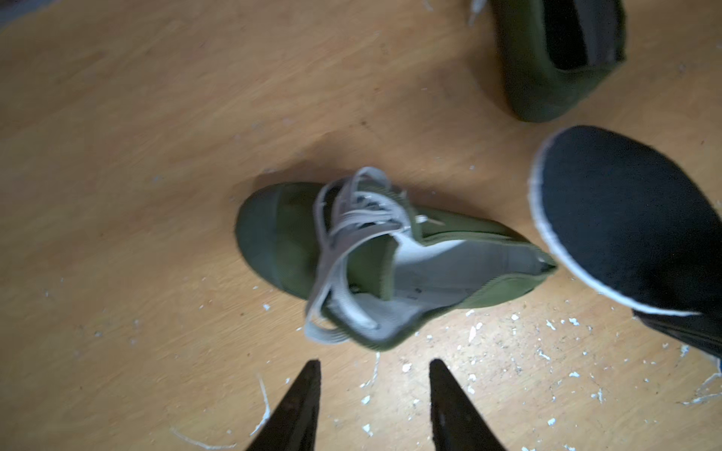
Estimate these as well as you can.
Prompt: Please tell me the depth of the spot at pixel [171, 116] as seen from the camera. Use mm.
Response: ~251 mm

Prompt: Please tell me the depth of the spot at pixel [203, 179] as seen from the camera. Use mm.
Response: ~250 mm

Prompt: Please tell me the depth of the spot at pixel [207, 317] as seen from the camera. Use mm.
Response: ~247 mm

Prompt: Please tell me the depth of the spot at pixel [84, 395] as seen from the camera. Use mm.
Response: ~241 mm

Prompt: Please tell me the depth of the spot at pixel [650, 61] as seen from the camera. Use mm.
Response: ~267 mm

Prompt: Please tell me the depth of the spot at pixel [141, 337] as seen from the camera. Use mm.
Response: ~244 mm

